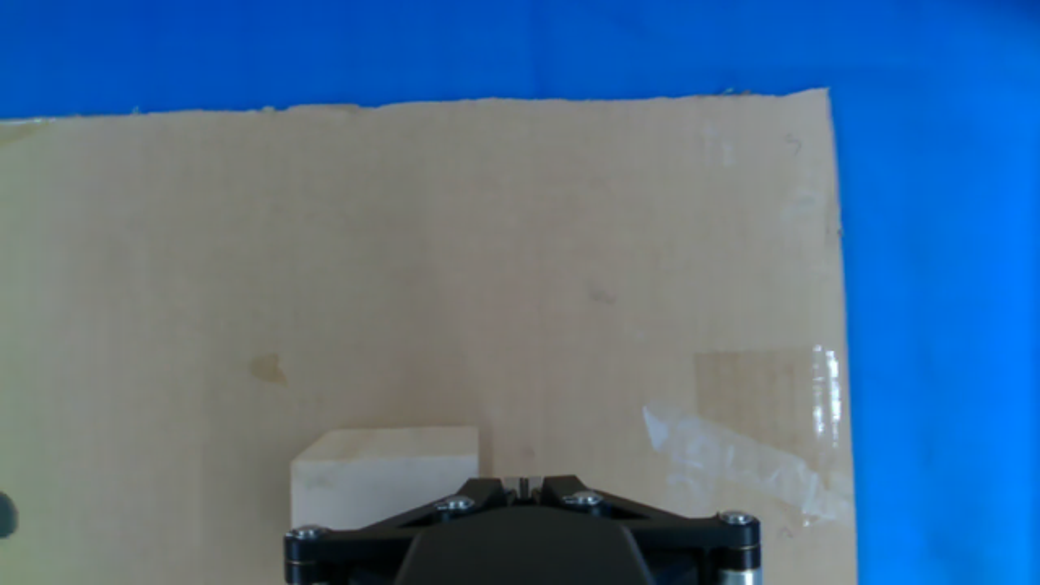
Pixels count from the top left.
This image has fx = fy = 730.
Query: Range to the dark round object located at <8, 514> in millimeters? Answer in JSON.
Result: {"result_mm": 288}
